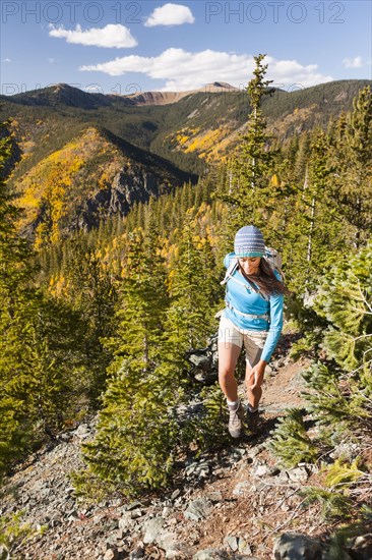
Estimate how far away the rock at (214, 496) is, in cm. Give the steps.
Opposite edges: (206, 497), (222, 497)
Physical size ≈ 24.8 cm
Size in the image = 222 - 206 = 16 px
Focal length ≈ 370 px
Depth = focal length · physical size / size in the image = 370 · 24.8 / 16 = 573.5 cm
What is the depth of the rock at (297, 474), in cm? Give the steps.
Opposite edges: (286, 473), (308, 473)
Physical size ≈ 29.6 cm
Size in the image = 308 - 286 = 22 px
Depth = focal length · physical size / size in the image = 370 · 29.6 / 22 = 497.8 cm
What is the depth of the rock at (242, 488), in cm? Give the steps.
Opposite edges: (233, 489), (250, 489)
Physical size ≈ 26.1 cm
Size in the image = 250 - 233 = 17 px
Depth = focal length · physical size / size in the image = 370 · 26.1 / 17 = 568.1 cm
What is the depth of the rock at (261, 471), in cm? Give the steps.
Opposite edges: (251, 471), (269, 471)
Physical size ≈ 26.6 cm
Size in the image = 269 - 251 = 18 px
Depth = focal length · physical size / size in the image = 370 · 26.6 / 18 = 546.8 cm
